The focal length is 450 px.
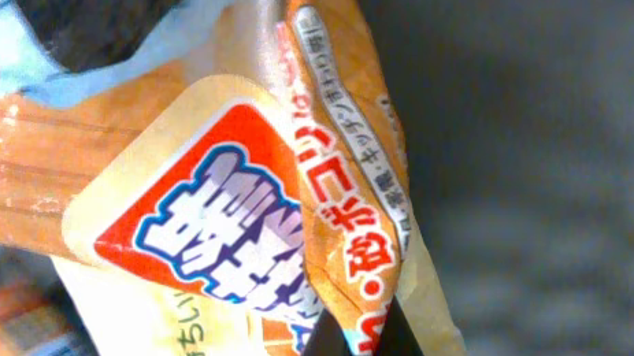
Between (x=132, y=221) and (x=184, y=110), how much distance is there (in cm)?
2.8

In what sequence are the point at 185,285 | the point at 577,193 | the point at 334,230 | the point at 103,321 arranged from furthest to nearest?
the point at 577,193 > the point at 103,321 > the point at 185,285 > the point at 334,230

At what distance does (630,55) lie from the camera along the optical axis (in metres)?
0.140

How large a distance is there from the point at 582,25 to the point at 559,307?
0.102m

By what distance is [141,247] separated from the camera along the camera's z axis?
0.107 meters

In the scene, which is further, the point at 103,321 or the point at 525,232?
the point at 525,232

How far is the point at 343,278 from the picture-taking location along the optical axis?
0.081m

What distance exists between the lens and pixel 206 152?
103mm

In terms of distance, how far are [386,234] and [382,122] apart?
0.025 metres

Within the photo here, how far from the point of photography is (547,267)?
15.5 cm

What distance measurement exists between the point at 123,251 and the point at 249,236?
29mm

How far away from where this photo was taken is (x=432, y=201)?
0.513 ft

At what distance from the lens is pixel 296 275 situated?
0.103m

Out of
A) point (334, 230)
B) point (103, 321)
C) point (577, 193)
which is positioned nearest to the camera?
point (334, 230)

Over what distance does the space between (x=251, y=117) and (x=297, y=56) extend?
18 mm

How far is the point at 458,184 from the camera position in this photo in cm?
15.4

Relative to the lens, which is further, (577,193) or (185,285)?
(577,193)

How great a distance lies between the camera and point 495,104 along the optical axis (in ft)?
0.487

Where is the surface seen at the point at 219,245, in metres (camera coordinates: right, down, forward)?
(-0.022, 0.015, 0.105)

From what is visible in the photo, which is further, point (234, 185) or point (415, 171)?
point (415, 171)

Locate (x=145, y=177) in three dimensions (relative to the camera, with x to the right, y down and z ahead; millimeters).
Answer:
(-38, 0, 106)

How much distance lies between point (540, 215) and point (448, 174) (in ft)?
0.121

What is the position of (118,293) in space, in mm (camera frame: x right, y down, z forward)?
(-52, 30, 124)
